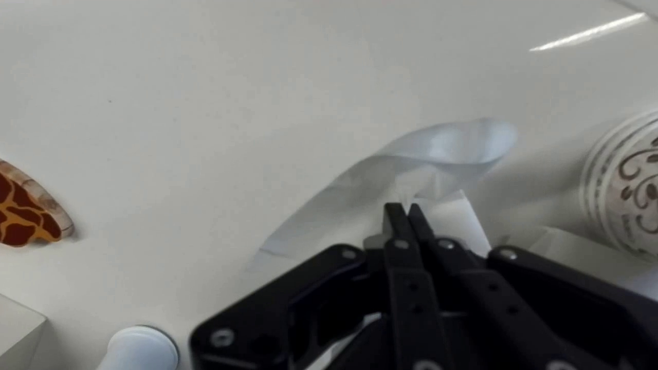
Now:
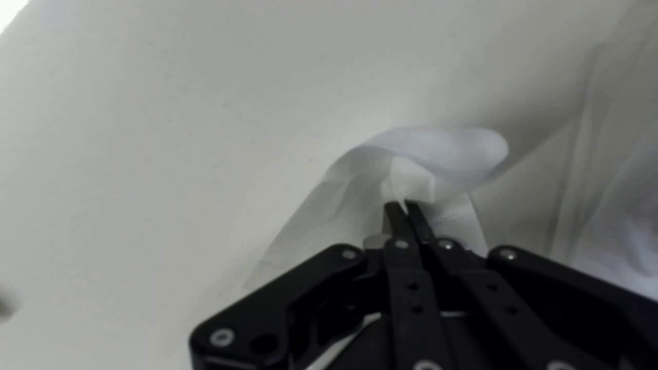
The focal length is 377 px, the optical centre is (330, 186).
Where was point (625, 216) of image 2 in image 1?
hidden
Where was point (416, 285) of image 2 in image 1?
on the gripper
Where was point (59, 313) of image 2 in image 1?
[104, 256]
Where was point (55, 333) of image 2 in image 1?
[95, 267]
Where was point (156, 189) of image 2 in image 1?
[200, 209]
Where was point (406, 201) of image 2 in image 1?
moved
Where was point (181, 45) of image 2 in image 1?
[255, 137]
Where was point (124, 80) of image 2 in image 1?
[212, 142]
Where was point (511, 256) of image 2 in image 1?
on the gripper
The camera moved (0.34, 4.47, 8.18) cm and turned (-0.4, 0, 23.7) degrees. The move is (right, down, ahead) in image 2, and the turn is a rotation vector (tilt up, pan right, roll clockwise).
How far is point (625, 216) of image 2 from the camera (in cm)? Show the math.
In image 1: hidden, so can't triangulate
Depth by eye ≈ 17.7 cm
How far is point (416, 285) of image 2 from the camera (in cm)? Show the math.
In image 1: it moves with the camera, so can't triangulate
Depth by eye ≈ 9.7 cm
